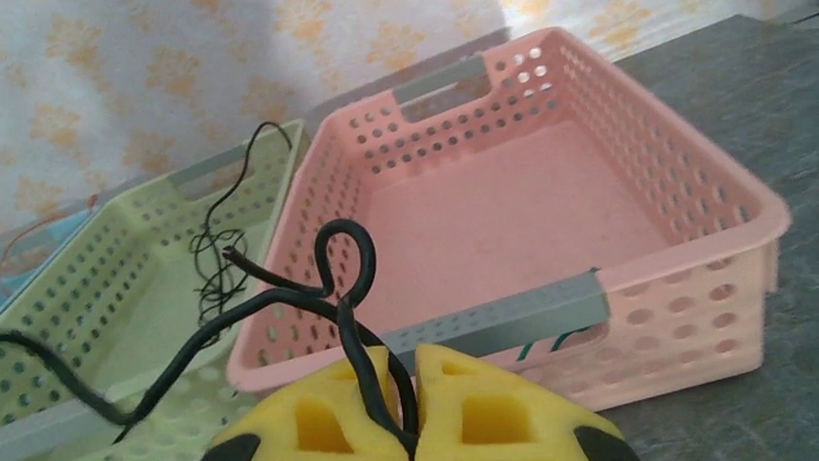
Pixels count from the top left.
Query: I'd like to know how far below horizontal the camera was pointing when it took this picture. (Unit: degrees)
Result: 32 deg
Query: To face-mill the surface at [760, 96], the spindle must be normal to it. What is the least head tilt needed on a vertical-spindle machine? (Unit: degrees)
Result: 0 deg
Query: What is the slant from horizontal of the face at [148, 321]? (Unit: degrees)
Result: 1 deg
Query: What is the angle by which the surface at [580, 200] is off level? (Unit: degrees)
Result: 1 deg
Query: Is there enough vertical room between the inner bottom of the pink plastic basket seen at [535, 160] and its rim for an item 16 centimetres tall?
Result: No
